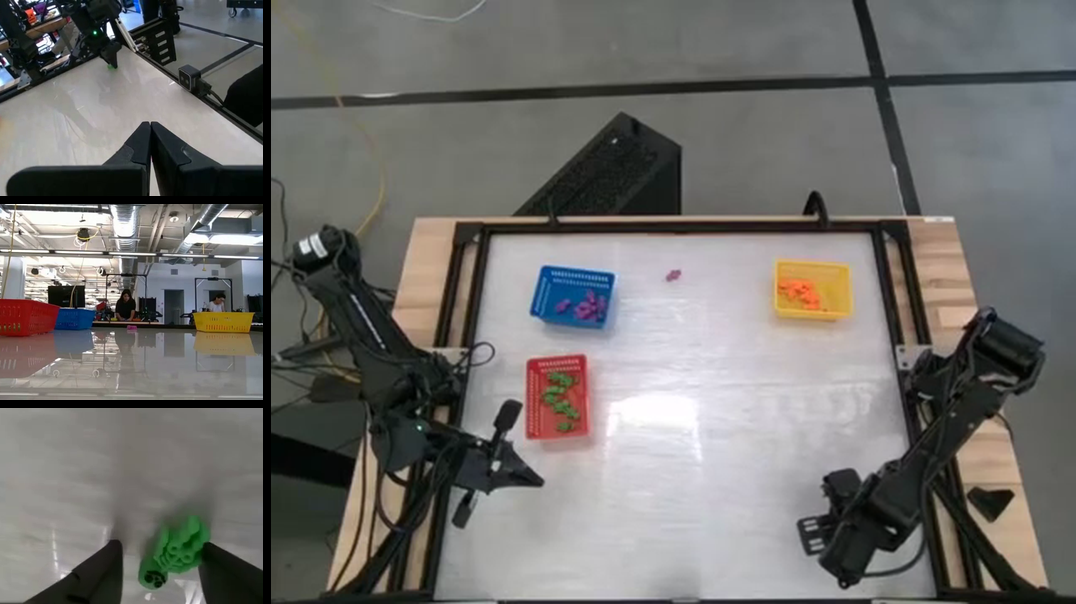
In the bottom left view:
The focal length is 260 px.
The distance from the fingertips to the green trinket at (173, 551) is one centimetre.
